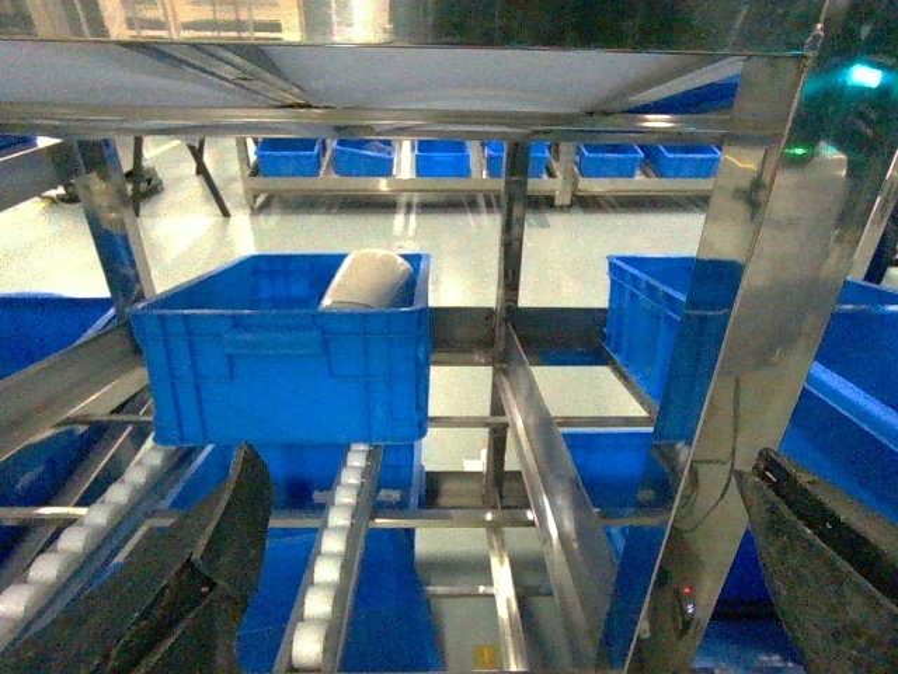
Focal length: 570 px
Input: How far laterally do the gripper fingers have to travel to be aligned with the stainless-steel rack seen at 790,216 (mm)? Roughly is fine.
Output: Something like 100 mm right.
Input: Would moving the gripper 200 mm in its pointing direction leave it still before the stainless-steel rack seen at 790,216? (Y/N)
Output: N
